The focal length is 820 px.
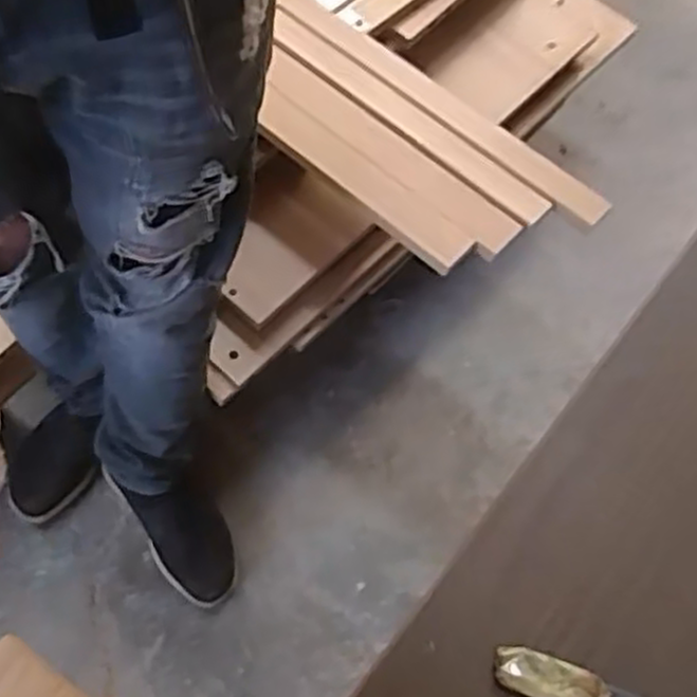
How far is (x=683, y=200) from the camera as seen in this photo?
1.36 meters

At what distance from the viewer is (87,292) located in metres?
0.79

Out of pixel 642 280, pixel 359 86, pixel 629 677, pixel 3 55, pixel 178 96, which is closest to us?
pixel 629 677

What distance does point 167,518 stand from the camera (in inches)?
38.97

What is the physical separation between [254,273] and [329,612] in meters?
0.42

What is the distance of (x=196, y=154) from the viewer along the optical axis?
60.7cm

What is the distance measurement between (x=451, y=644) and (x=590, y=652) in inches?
2.41

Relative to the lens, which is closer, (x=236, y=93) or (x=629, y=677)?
(x=629, y=677)

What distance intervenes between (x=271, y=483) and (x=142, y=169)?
535 millimetres

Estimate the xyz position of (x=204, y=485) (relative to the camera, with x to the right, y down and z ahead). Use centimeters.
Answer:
(-18.6, 17.6, 102.6)

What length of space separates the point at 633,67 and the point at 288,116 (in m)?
0.74

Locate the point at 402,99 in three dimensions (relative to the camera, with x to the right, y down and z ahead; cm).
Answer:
(5.5, -28.2, 96.9)

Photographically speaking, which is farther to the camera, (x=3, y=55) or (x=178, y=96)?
(x=178, y=96)

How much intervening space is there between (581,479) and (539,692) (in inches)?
4.09

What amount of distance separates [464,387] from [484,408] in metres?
0.04

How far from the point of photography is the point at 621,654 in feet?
1.25

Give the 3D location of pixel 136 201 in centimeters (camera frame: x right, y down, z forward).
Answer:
(-17.6, -12.1, 66.4)

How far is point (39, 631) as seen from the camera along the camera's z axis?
1.00m

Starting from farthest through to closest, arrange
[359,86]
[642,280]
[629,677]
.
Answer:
[642,280] → [359,86] → [629,677]

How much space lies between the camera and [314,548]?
3.368 feet

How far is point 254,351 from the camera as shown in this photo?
3.122 feet

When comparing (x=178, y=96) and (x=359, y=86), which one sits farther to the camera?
(x=359, y=86)

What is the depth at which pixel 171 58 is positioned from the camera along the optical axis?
0.55 m
